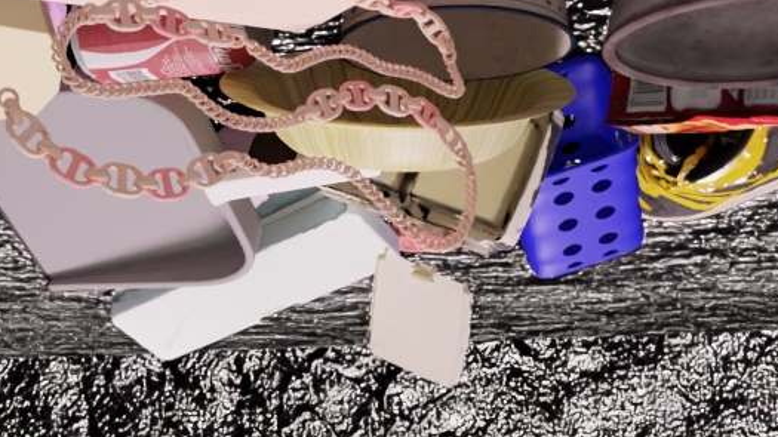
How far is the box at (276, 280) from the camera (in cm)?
91.1
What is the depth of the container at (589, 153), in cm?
88.3
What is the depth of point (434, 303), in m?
0.78
